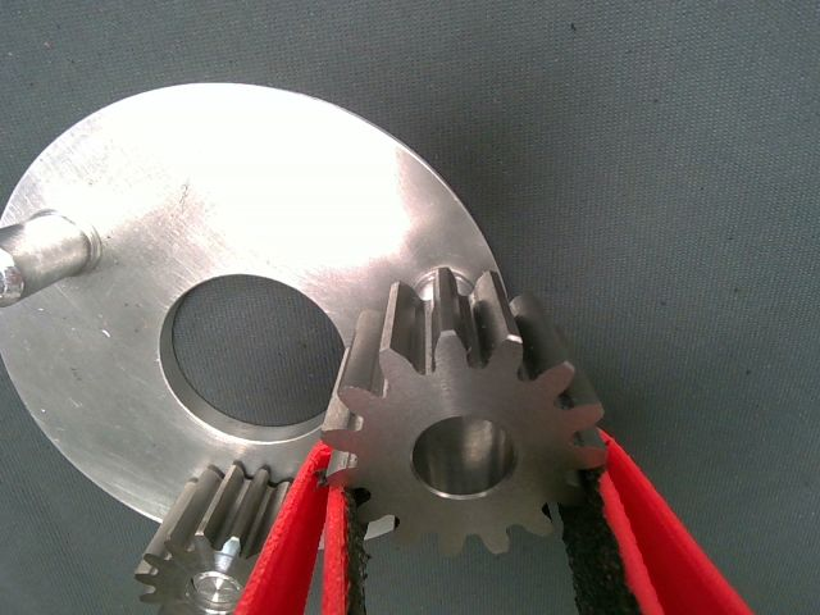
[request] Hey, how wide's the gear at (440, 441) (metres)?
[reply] I'd put it at 0.042 metres.
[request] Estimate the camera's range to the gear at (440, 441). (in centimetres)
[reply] Looks like 8.1 centimetres.
